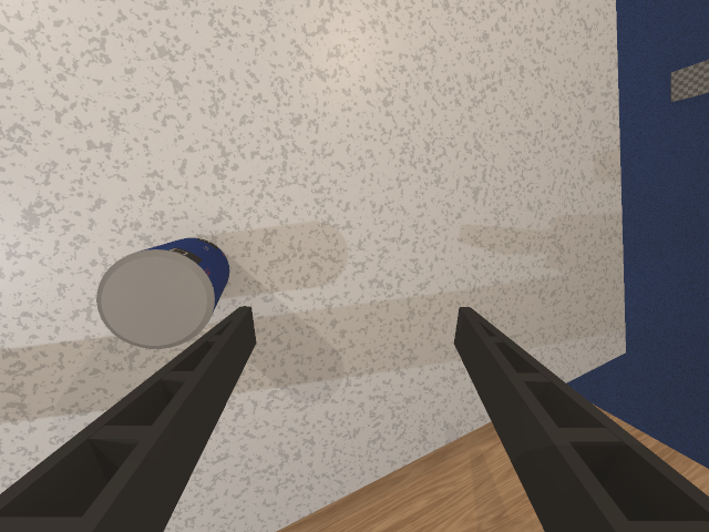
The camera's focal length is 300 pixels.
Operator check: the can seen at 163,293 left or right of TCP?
Hmm, left.
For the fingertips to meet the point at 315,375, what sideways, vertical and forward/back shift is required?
About 0.048 m to the left, 0.185 m down and 0.182 m forward.
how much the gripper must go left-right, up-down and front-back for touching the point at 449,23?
0.107 m to the right, 0.204 m up and 0.314 m forward.
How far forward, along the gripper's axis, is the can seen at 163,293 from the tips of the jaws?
Roughly 0.062 m ahead of the tips.
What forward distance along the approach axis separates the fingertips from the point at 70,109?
Approximately 0.178 m.
